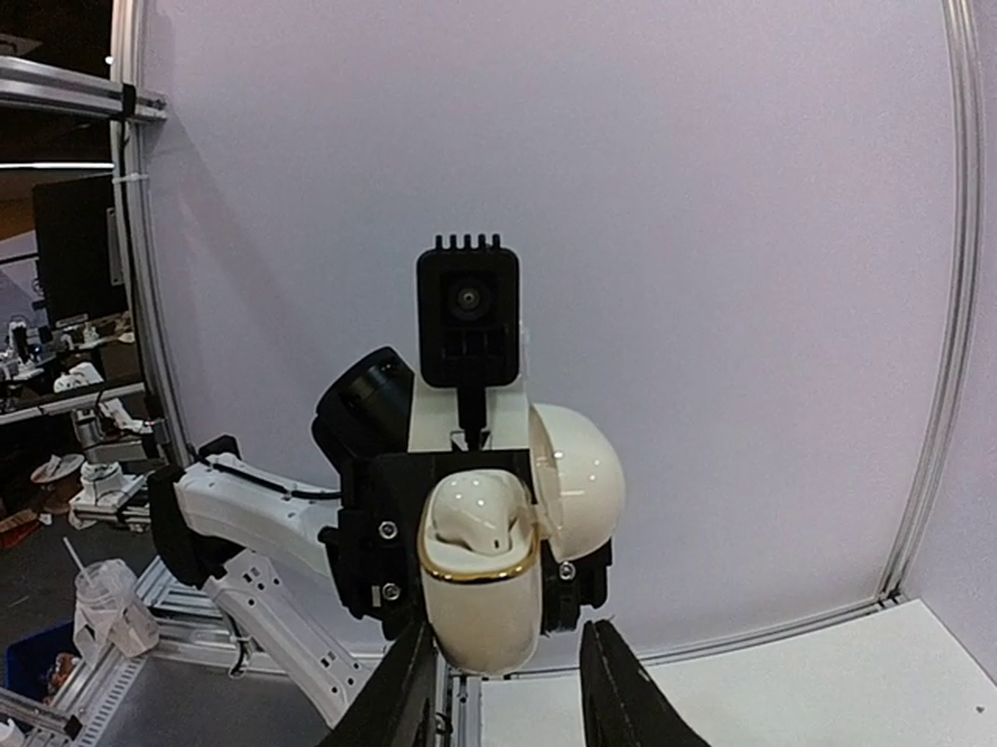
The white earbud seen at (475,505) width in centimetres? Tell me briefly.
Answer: Around 1.5 cm, I'd say.
